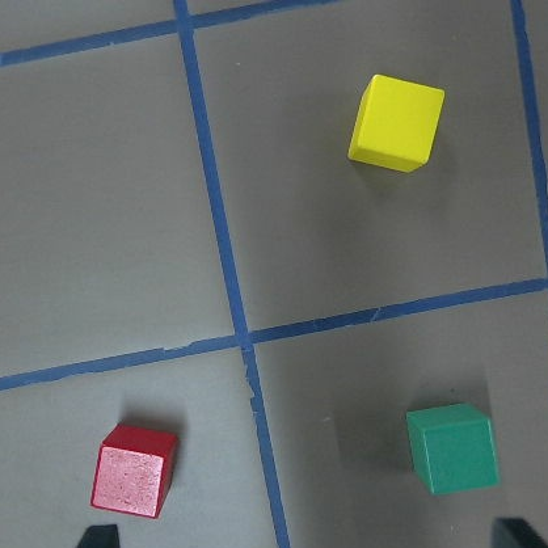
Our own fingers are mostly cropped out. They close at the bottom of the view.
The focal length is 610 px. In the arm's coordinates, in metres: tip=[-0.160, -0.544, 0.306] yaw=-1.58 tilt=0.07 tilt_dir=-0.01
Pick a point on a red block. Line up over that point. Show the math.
Red block: pixel (135, 464)
Spot straight below the gripper: (273, 372)
Gap right in the image ~ -0.097 m
Gap up in the image ~ -0.056 m
Image right, in the arm's axes = (cos(yaw), sin(yaw)) = (cos(-1.58), sin(-1.58)) = (-0.009, -1.000)
Image up, in the arm's axes = (-sin(yaw), cos(yaw)) = (1.000, -0.009)
Move = gap right * image right + gap up * image up = -0.097 * (-0.009, -1.000) + (-0.056) * (1.000, -0.009) = (-0.055, 0.098) m
Target = tip + move = (-0.160, -0.544) + (-0.055, 0.098) = (-0.215, -0.446) m
Distance to move = sqrt((-0.055)**2 + 0.098**2) = 0.112 m
Already lined up (within 0.02 m)? 0.112 >= 0.02, so no
